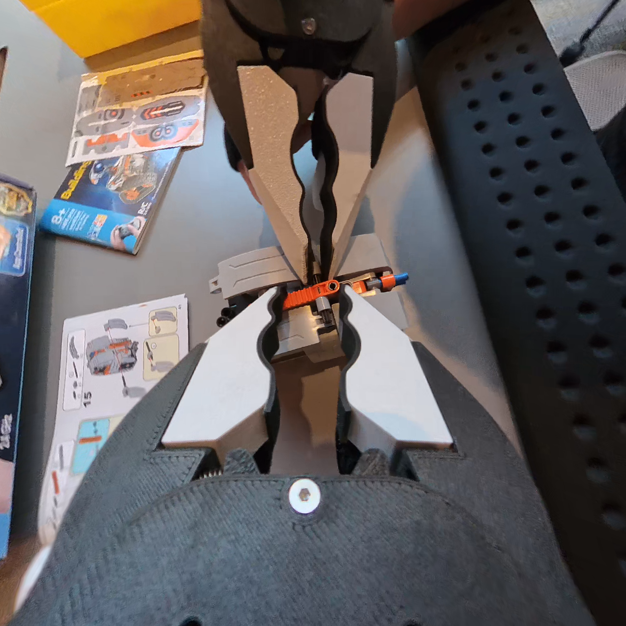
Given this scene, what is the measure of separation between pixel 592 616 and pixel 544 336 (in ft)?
0.481

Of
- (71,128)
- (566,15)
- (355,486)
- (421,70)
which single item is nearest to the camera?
(355,486)

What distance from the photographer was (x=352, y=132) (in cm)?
13.2

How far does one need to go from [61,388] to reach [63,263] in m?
0.126

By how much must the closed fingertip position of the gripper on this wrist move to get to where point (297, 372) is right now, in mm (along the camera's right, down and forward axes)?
(-12, 61, 53)

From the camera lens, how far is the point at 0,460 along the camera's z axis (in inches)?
7.75

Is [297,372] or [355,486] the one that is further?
[297,372]

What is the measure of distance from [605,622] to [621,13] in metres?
1.886

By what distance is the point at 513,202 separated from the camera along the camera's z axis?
0.611 ft

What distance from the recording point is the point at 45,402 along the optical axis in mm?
235

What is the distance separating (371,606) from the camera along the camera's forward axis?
0.038 meters

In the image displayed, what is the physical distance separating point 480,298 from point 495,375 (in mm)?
55

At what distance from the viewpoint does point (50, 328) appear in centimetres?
25.2

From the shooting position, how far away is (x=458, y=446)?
2.44 inches

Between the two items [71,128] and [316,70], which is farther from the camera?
[71,128]

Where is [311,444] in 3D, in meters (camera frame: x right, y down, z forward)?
(-0.001, 0.096, 0.193)

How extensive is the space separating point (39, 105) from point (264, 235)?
14.34 inches

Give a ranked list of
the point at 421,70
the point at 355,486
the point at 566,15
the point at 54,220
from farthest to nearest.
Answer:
1. the point at 566,15
2. the point at 54,220
3. the point at 421,70
4. the point at 355,486

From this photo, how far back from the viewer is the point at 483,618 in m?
0.037

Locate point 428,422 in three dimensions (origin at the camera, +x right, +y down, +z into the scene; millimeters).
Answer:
(29, 28, 67)

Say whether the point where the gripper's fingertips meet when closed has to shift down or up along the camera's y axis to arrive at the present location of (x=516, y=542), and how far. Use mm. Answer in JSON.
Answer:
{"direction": "down", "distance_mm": 55}

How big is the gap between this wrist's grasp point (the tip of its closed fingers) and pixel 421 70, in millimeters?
237

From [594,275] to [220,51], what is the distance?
242 mm

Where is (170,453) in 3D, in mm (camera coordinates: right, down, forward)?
(-33, 33, 61)

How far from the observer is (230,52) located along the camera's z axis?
0.112 metres

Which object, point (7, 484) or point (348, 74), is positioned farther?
point (7, 484)

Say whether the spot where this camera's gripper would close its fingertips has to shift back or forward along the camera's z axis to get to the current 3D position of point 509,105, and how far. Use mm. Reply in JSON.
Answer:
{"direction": "forward", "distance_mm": 49}
